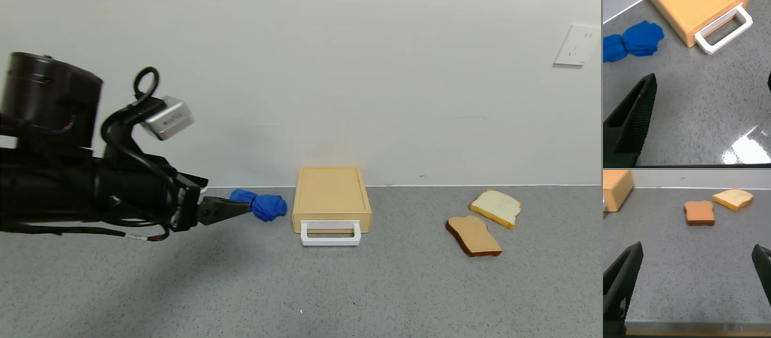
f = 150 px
- Along the viewing direction, how far away is the handle at (x=724, y=29)?
- Approx. 40.7 centimeters
- the depth at the spot at pixel (x=655, y=27)?
- Approx. 37.8 centimeters
- Tell me the distance between the handle at (x=724, y=29) and the spot at pixel (x=655, y=27).
- Approx. 18.3 centimeters
- Work out how far the spot at pixel (x=630, y=56) is from the camera's viewpoint.
- Approx. 41.1 centimeters
- The spot at pixel (x=763, y=131) closer than 20 centimeters to the lens? Answer yes or no.
- No
- Give me the depth of the spot at pixel (x=686, y=84).
- Approx. 38.2 centimeters
- Distance from the spot at pixel (x=667, y=145) to the spot at pixel (x=686, y=84)?
- Approx. 15.0 centimeters
